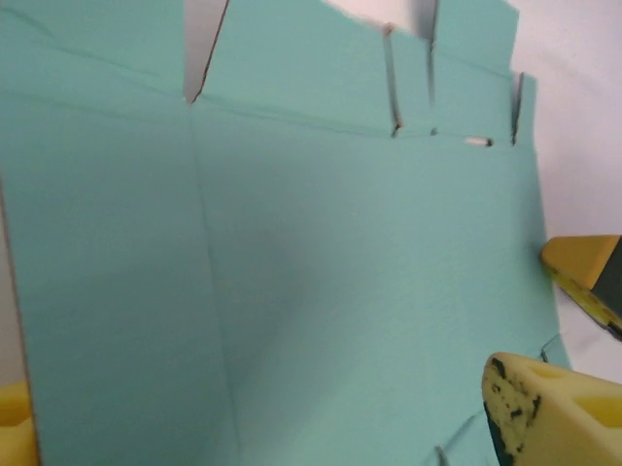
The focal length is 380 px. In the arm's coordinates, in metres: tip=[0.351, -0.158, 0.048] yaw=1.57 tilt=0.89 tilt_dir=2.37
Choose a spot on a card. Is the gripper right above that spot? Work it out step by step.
Card: pixel (292, 262)
Where the gripper would land: (237, 353)
Error right in the image ~ 0.021 m
Error up in the image ~ 0.030 m
Image right, in the arm's axes = (cos(yaw), sin(yaw)) = (cos(1.57), sin(1.57)) = (0.001, 1.000)
Image up, in the arm's axes = (-sin(yaw), cos(yaw)) = (-1.000, 0.001)
Move = error right * image right + error up * image up = 0.021 * (0.001, 1.000) + 0.030 * (-1.000, 0.001) = (-0.030, 0.021) m
Target = tip + move = (0.351, -0.158) + (-0.030, 0.021) = (0.321, -0.137) m
Length of the move = sqrt((-0.030)**2 + 0.021**2) = 0.037 m
Lined up (within 0.02 m)? 0.037 >= 0.02, so no
